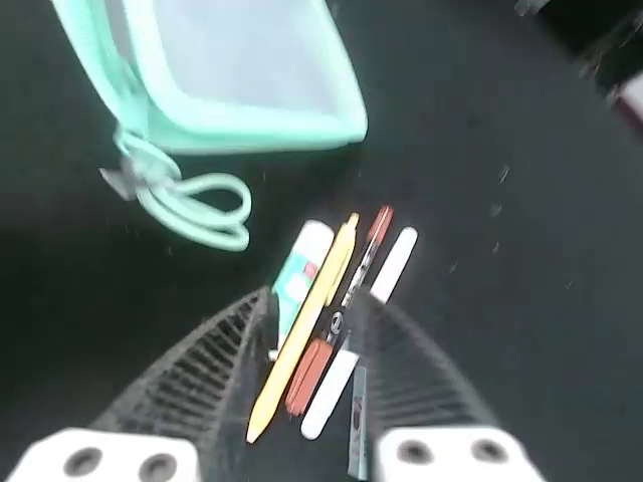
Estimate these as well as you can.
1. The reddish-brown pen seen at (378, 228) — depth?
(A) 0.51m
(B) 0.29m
(B) 0.29m
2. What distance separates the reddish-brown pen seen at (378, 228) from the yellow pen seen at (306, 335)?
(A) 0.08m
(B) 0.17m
(A) 0.08m
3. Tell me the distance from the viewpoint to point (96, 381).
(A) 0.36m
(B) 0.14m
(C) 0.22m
(C) 0.22m
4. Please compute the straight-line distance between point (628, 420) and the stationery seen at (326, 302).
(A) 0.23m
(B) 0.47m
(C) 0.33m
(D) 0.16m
(A) 0.23m
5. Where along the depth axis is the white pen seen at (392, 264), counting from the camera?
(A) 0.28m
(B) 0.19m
(A) 0.28m
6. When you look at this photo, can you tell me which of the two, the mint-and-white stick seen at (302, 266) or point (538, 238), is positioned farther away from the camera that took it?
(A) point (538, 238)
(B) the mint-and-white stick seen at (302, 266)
(A) point (538, 238)
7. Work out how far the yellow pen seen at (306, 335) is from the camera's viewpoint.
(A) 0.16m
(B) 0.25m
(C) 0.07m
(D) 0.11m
(B) 0.25m
